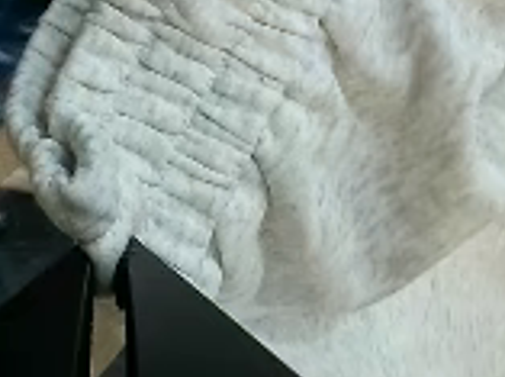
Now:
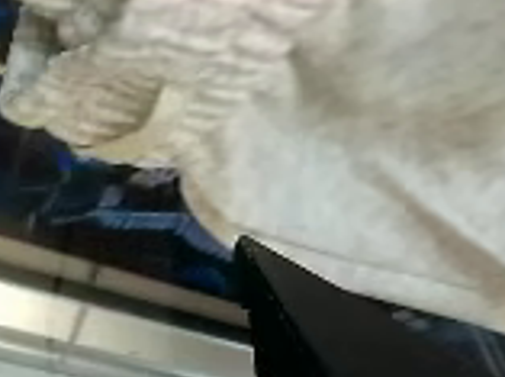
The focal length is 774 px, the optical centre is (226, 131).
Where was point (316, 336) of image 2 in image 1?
on the gripper
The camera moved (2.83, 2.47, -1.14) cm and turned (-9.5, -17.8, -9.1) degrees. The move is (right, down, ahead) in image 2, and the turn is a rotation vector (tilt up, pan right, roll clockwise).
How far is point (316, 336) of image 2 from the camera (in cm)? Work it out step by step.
Match in image 1: it moves with the camera, so can't triangulate
Estimated depth ~ 12.0 cm
